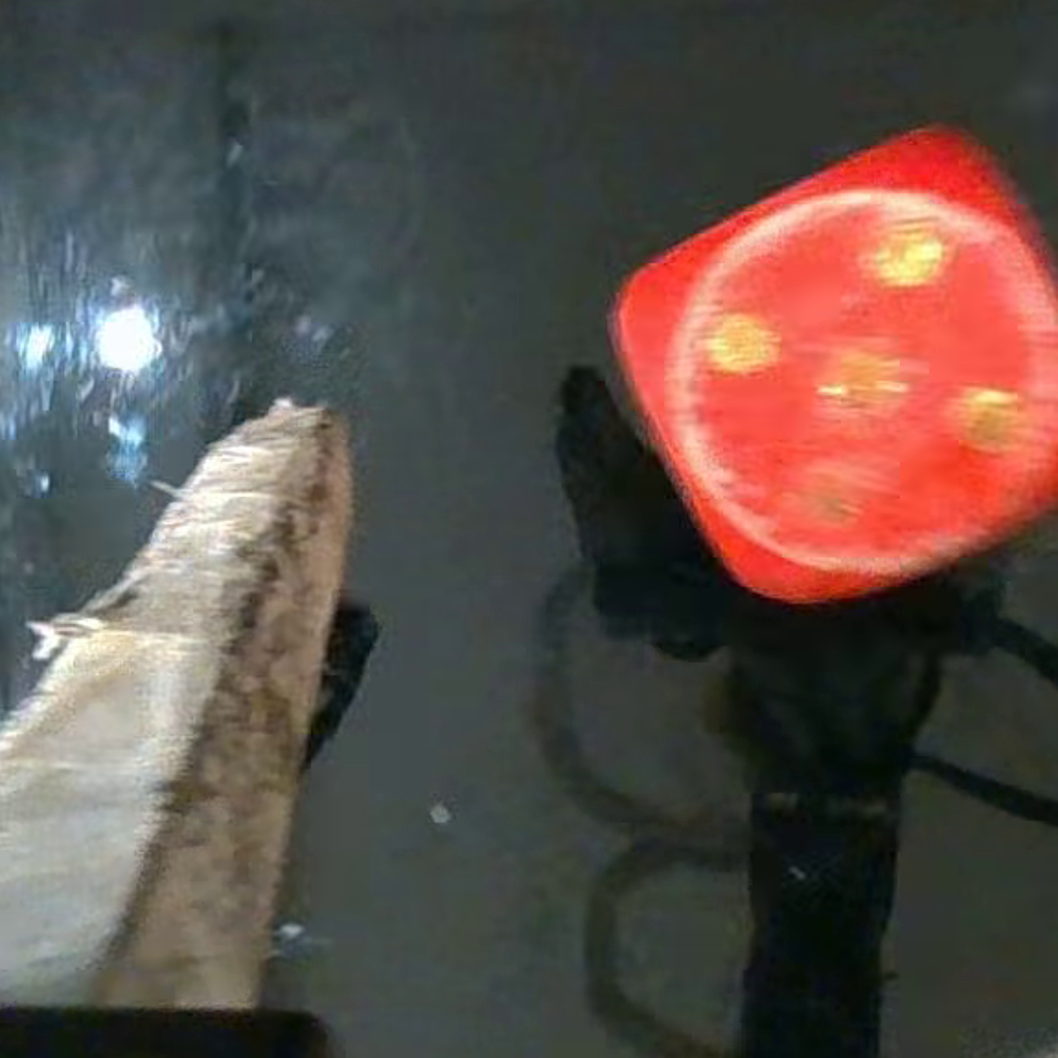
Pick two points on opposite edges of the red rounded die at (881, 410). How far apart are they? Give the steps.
Real size ≈ 5.0 cm
Opposite edges: (770, 198), (959, 558)
Apparent size = √((959 − 770)² + (558 − 198)²) = 407 px
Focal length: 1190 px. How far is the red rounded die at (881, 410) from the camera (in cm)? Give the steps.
Depth = focal length × real size / apparent size = 1190 × 5.0 / 407 = 14.6 cm
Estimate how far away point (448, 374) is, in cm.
20.5
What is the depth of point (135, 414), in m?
0.216
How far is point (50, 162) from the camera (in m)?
0.213
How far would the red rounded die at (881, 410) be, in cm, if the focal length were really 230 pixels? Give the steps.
Depth = focal length × real size / apparent size = 230 × 5.0 / 407 = 2.8 cm
